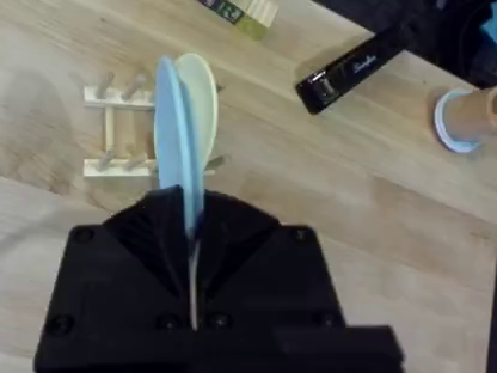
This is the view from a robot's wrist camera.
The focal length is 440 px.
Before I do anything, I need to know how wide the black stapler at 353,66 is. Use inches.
I'd estimate 1.3 in.

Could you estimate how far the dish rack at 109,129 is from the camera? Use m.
Roughly 0.409 m from the viewpoint.

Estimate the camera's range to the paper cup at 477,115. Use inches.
It's 20.1 in away.

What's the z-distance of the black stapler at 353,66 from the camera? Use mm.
About 450 mm from the camera.

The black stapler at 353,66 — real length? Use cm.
Looks like 14.0 cm.

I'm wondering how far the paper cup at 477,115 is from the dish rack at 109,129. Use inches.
I get 16.7 in.

